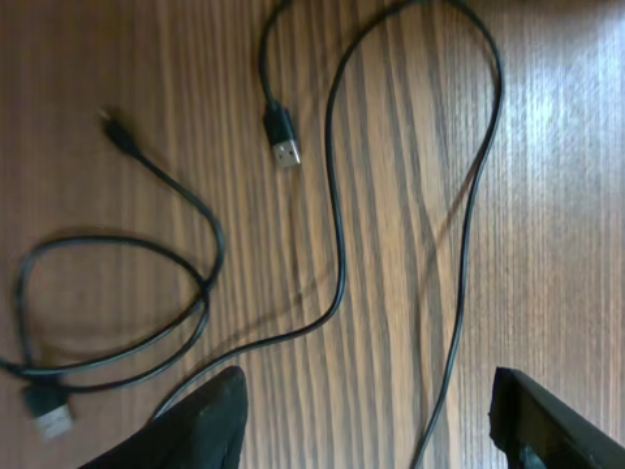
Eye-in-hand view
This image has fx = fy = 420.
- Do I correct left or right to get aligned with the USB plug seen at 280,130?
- Left
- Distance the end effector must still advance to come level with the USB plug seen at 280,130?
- 15 cm
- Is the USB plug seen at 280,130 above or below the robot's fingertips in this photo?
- Above
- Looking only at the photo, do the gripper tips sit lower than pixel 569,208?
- Yes
